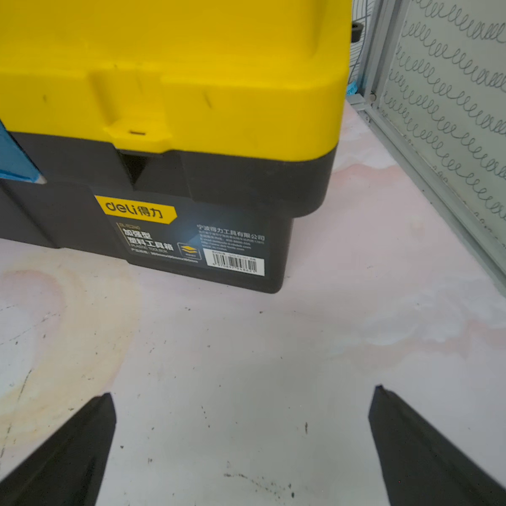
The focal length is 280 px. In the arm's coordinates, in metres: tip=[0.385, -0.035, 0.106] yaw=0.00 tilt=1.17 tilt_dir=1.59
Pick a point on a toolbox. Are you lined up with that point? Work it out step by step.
Toolbox: at (145, 65)
Spot straight below the gripper: (248, 452)
Gap right in the picture ≈ -0.031 m
Gap up in the picture ≈ 0.090 m
Picture right, in the arm's axes = (cos(yaw), sin(yaw)) = (cos(0.00), sin(0.00)) = (1.000, 0.000)
Picture up, in the arm's axes = (-sin(yaw), cos(yaw)) = (0.000, 1.000)
Move = gap right · picture right + gap up · picture up = -0.031 · (1.000, 0.000) + 0.090 · (0.000, 1.000) = (-0.031, 0.090) m
Goal = tip + move = (0.385, -0.035) + (-0.031, 0.090) = (0.354, 0.055) m
Distance to move = √((-0.031)² + 0.090²) = 0.095 m
Lined up (within 0.02 m)? 0.095 ≥ 0.02, so no
